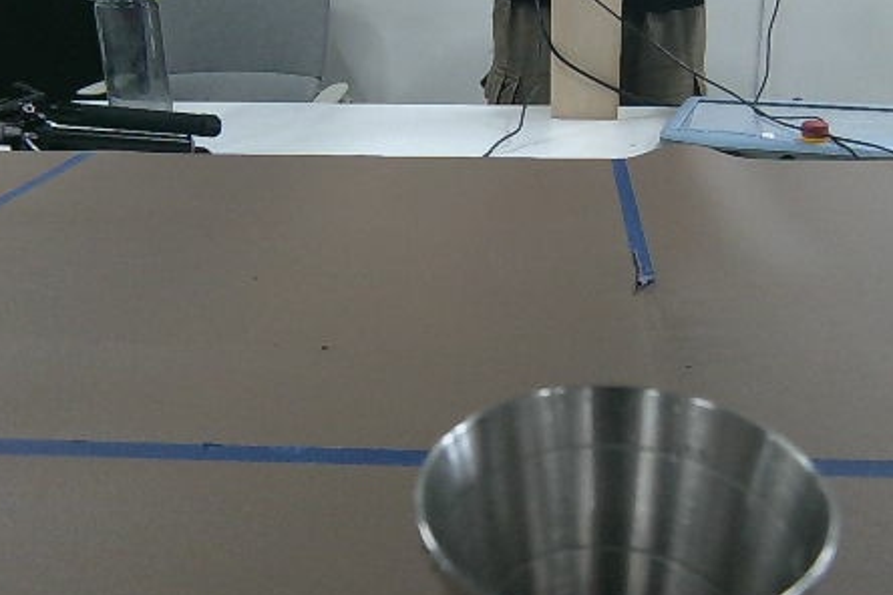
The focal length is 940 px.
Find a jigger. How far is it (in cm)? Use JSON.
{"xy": [628, 539], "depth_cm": 13.9}
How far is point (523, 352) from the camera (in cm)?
40.2
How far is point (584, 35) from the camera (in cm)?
126.4
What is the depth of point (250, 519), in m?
0.293
